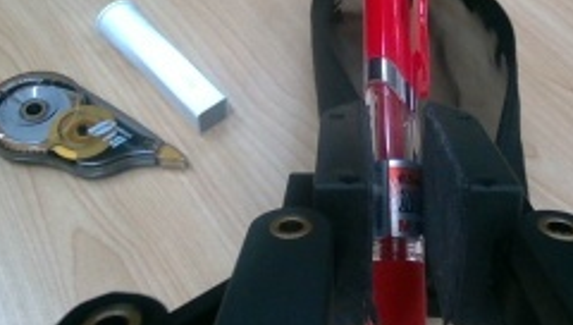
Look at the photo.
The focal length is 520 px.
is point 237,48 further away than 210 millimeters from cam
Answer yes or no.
yes

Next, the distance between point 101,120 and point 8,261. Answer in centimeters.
7.4 centimeters

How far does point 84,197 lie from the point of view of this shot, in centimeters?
25.9 centimeters

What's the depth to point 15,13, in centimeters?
32.0 centimeters

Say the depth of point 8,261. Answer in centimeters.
24.2 centimeters

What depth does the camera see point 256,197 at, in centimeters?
26.3 centimeters

